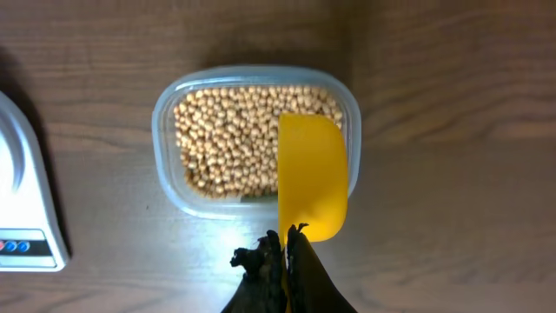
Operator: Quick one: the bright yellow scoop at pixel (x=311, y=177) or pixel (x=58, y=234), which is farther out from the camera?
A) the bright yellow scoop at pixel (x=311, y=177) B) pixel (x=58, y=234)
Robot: B
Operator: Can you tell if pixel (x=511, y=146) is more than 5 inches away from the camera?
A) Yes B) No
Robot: A
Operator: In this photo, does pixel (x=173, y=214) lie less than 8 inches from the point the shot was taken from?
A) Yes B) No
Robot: B
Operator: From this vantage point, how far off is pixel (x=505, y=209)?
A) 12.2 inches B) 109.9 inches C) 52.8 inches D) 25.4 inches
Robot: A
